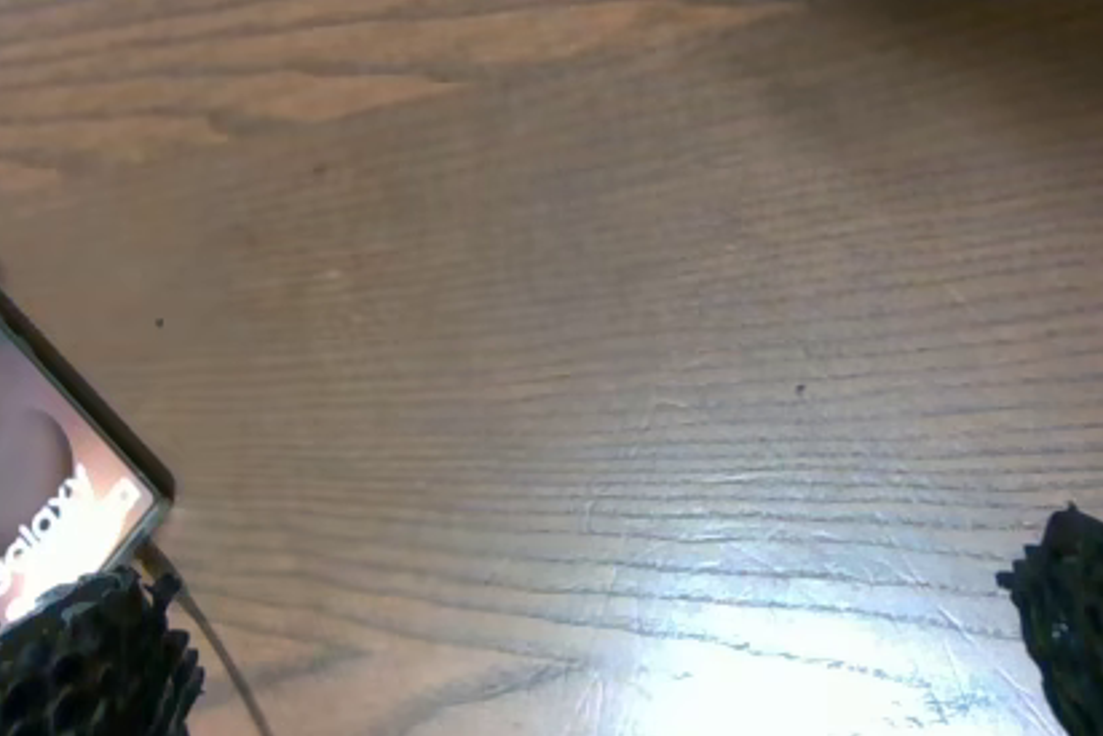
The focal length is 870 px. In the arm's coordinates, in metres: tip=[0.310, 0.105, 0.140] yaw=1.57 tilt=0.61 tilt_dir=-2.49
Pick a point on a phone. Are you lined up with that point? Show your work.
Phone: pixel (30, 483)
Going straight down, the gripper lands at: (786, 456)
Offset right in the picture ≈ -0.288 m
Offset up in the picture ≈ -0.025 m
Picture right, in the arm's axes = (cos(yaw), sin(yaw)) = (cos(1.57), sin(1.57)) = (0.001, 1.000)
Picture up, in the arm's axes = (-sin(yaw), cos(yaw)) = (-1.000, 0.001)
Move = offset right × picture right + offset up × picture up = -0.288 × (0.001, 1.000) + (-0.025) × (-1.000, 0.001) = (0.025, -0.288) m
Target = tip + move = (0.310, 0.105) + (0.025, -0.288) = (0.335, -0.183) m
Length of the move = √(0.025² + (-0.288)²) = 0.289 m
Lined up (within 0.02 m)? 0.289 ≥ 0.02, so no
